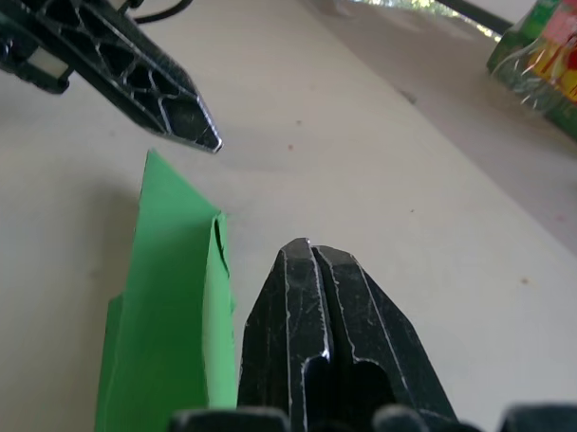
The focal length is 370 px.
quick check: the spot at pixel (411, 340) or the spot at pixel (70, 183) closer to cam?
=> spot at pixel (411, 340)
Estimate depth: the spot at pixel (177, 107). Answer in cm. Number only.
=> 14.9
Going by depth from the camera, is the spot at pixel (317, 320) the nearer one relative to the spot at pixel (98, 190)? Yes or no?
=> yes
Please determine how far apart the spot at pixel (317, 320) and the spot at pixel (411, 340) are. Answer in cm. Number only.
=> 1.6
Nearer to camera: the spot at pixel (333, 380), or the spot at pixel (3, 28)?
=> spot at pixel (333, 380)
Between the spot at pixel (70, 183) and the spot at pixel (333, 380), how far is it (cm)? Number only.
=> 18.6
